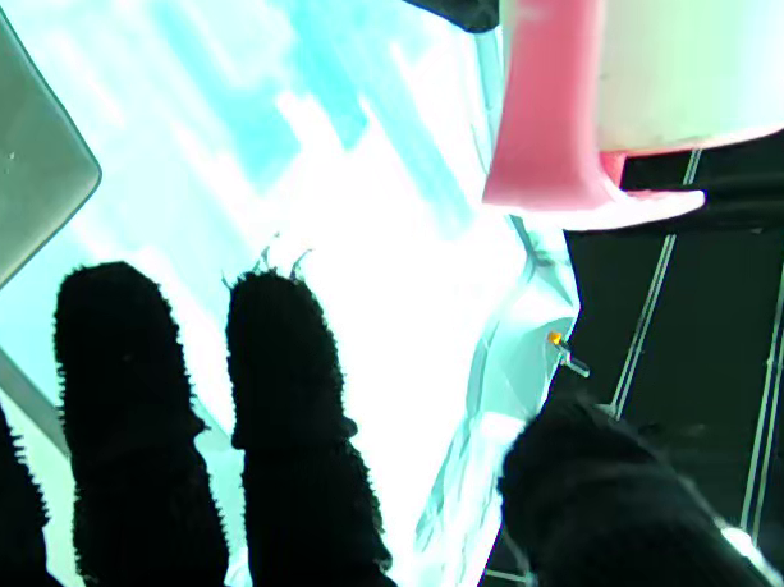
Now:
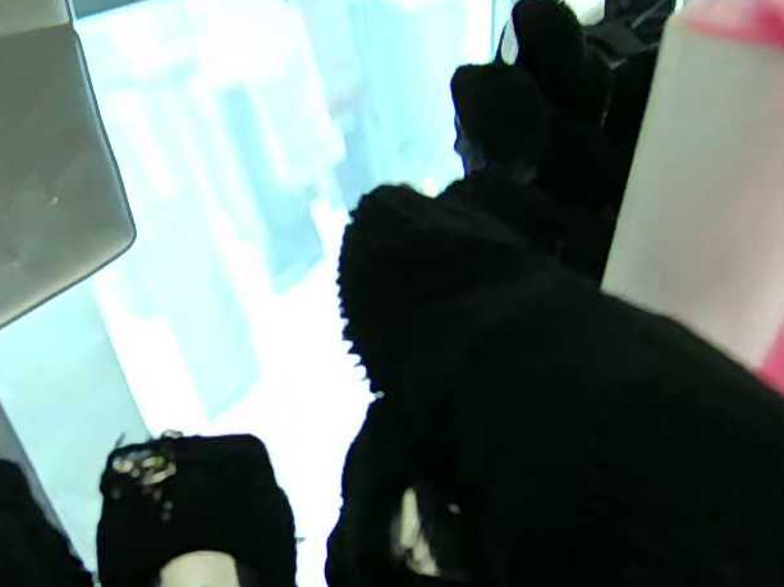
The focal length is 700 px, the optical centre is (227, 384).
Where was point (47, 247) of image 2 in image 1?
[18, 204]
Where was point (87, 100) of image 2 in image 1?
[15, 48]
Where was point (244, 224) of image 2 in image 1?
[209, 132]
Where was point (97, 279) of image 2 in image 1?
[74, 221]
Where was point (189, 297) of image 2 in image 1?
[173, 218]
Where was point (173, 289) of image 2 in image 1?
[154, 215]
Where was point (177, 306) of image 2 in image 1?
[162, 230]
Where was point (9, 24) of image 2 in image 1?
out of view
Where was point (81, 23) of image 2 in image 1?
out of view
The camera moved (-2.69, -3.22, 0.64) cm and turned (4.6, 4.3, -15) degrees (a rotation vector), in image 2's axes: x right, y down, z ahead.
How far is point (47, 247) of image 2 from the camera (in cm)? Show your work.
In image 1: (18, 204)
Lens distortion: small
Corrected for the turn = (18, 204) rotated by (-4.6, -4.3, 15) degrees = (12, 204)
Shift in y = 204 − 247 = -43 px
Pixels from centre = 204 − 384 = -180 px
Depth = (focal length × move down − pixels from centre × move ahead) / shift = (700 × (-3.22) − (-180) × 0.64) / (-43) = (-2254 − (-115.2)) / (-43) = -2138.8 / (-43) = 49.7 cm
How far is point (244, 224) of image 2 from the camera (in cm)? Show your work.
In image 1: (209, 132)
Lens distortion: small
Corrected for the turn = (209, 132) rotated by (-4.6, -4.3, 15) degrees = (215, 190)
Shift in y = 190 − 224 = -34 px
Pixels from centre = 190 − 384 = -194 px
Depth = (focal length × move down − pixels from centre × move ahead) / shift = (700 × (-3.22) − (-194) × 0.64) / (-34) = (-2254 − (-124.16)) / (-34) = -2129.84 / (-34) = 62.6 cm
